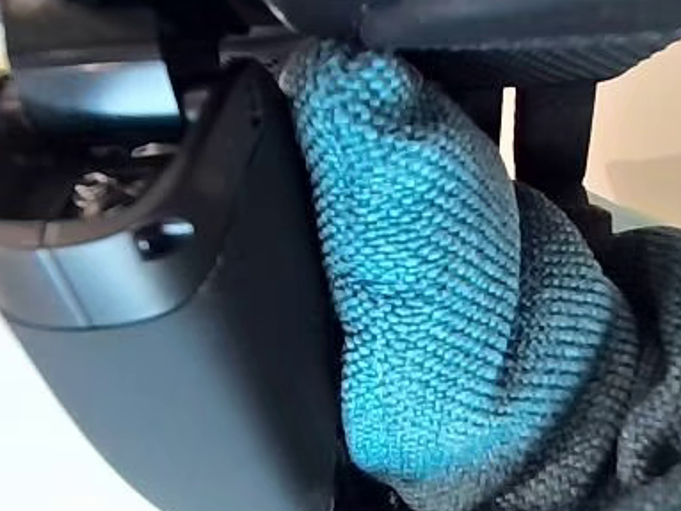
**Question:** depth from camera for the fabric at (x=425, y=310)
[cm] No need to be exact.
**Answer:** About 6 centimeters

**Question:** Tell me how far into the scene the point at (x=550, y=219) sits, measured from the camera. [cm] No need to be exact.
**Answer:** About 7 centimeters

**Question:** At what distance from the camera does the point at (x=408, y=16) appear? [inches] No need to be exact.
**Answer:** About 2 inches

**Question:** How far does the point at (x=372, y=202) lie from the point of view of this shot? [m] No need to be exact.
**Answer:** About 0.06 meters

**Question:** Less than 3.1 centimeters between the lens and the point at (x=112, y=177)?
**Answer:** Nope

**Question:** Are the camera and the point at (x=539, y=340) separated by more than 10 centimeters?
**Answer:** Nope

